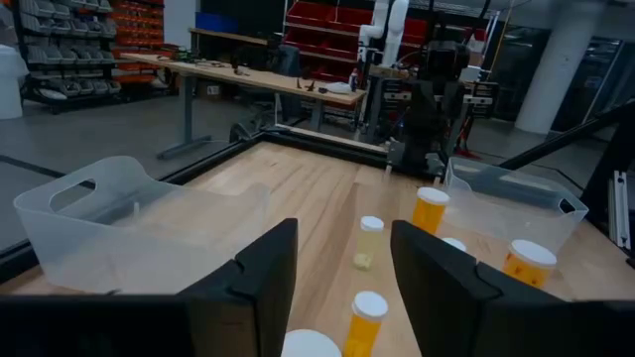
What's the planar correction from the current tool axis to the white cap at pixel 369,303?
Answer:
2.8 cm right and 12.0 cm down, roughly.
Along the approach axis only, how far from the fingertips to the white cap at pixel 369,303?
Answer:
The white cap at pixel 369,303: 10.6 cm.
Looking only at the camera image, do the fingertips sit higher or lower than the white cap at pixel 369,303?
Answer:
The fingertips are higher in the camera image.
